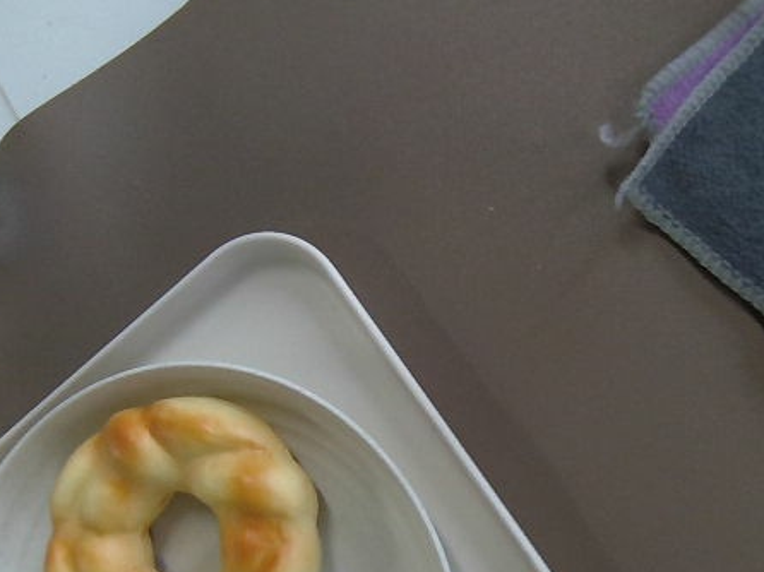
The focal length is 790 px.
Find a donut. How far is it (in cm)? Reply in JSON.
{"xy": [201, 447], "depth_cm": 29.2}
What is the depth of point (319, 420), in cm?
30.3
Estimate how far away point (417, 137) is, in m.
0.31
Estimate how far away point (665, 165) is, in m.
0.28
